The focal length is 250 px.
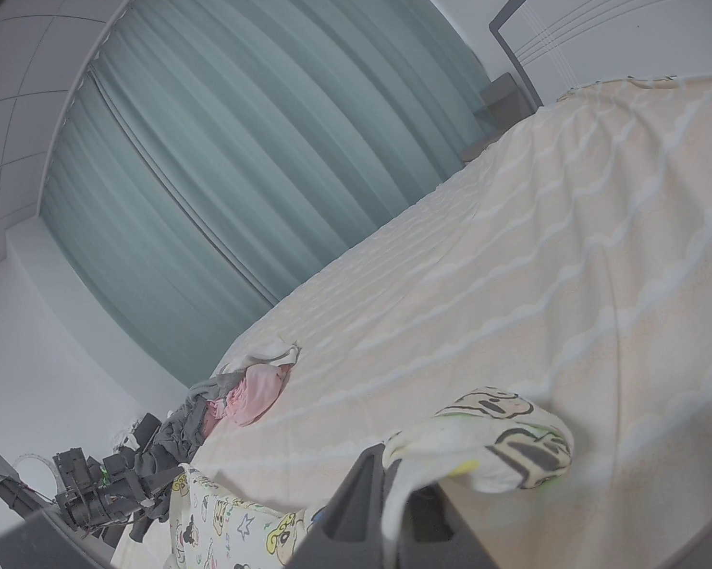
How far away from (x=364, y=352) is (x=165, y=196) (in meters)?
1.737

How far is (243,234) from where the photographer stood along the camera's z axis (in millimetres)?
1428

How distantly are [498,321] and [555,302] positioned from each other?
5.4 cm

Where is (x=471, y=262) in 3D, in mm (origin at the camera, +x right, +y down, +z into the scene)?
(155, -32, 315)

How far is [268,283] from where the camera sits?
1553 mm

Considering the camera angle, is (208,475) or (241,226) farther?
(241,226)

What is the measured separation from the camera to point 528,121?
0.398m

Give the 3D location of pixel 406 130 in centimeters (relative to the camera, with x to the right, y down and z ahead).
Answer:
(23.1, -75.9, 111.6)

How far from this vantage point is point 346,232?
4.487 ft

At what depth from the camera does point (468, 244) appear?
353 millimetres

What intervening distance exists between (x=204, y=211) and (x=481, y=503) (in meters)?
1.722

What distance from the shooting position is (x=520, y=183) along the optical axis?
0.342 m

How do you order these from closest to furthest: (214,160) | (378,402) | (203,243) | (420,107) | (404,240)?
(378,402)
(404,240)
(420,107)
(214,160)
(203,243)

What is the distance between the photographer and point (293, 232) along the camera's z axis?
139.8 centimetres

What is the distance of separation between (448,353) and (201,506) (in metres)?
0.362

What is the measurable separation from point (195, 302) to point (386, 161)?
5.214 ft

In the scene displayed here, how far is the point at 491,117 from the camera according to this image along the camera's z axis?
3.255ft

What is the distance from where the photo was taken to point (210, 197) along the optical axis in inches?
53.02

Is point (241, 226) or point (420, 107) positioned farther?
point (241, 226)

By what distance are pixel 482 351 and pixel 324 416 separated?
20.3 centimetres

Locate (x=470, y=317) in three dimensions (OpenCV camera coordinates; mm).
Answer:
(118, 32, 240)

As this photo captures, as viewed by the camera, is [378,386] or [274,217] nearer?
[378,386]

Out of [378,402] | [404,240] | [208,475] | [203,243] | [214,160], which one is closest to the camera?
[378,402]
